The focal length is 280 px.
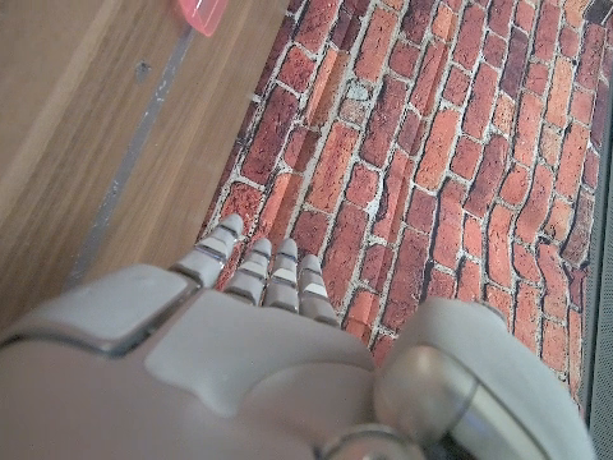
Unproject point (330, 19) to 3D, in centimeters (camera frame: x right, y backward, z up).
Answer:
(5.4, -63.0, 42.2)

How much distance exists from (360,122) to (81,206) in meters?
0.508

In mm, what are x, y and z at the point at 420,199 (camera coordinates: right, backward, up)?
(243, -588, 58)

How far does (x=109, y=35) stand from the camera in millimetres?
179

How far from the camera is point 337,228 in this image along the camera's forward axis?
542mm

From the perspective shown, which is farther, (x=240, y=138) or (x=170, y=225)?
(x=240, y=138)

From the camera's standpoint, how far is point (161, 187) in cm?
30.7

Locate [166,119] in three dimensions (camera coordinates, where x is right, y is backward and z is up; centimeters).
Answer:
(-12.8, -27.3, 9.4)

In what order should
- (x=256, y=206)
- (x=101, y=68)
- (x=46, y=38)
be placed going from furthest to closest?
(x=256, y=206)
(x=101, y=68)
(x=46, y=38)

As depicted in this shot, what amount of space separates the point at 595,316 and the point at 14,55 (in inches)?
64.73

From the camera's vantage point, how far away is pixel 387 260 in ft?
1.779

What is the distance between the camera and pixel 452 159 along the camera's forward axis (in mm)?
616

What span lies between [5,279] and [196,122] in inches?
8.86

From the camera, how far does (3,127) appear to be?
13.8 cm

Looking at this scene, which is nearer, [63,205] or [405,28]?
[63,205]

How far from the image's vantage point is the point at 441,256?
1.837 ft

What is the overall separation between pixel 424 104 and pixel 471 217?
0.255 meters

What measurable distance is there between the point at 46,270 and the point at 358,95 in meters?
0.569

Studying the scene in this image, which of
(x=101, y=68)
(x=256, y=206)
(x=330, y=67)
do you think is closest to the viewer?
(x=101, y=68)

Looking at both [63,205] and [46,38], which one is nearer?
[46,38]

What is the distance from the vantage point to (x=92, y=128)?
0.624 feet

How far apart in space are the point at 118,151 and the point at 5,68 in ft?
0.299

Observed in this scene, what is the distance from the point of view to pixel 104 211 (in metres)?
0.227
